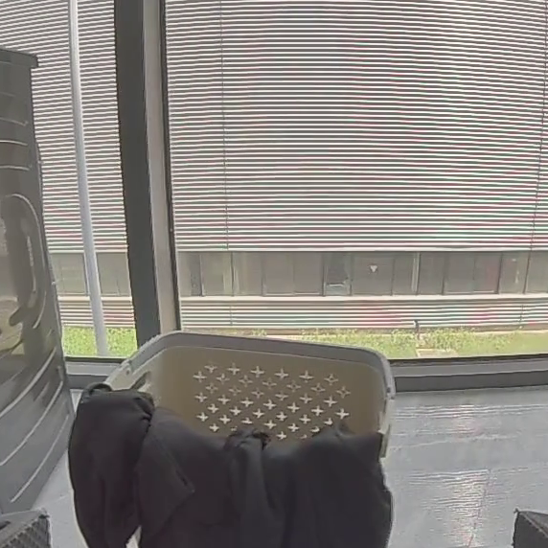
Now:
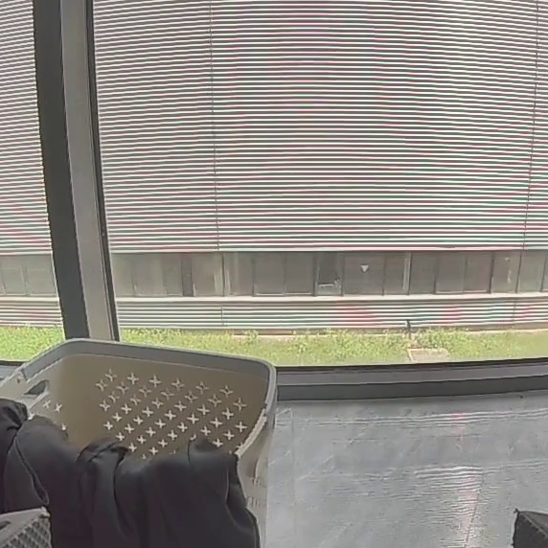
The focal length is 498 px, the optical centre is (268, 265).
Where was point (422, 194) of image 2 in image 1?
[480, 193]
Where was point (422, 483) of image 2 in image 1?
[491, 468]
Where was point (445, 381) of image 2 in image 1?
[499, 373]
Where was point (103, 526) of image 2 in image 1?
[252, 511]
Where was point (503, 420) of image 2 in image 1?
out of view
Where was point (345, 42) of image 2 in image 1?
[413, 46]
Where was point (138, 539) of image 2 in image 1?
[283, 522]
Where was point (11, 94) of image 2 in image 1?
[79, 87]
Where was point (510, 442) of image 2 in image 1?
out of view
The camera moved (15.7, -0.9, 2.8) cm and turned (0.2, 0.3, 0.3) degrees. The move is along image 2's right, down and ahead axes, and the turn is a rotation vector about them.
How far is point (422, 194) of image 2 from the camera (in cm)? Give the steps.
Same point in image 1: (480, 193)
Lens distortion: too large to triangulate
Depth by eye: about 116.7 cm
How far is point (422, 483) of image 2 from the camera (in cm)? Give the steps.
Same point in image 1: (491, 468)
Lens distortion: too large to triangulate
Depth by eye: about 92.8 cm
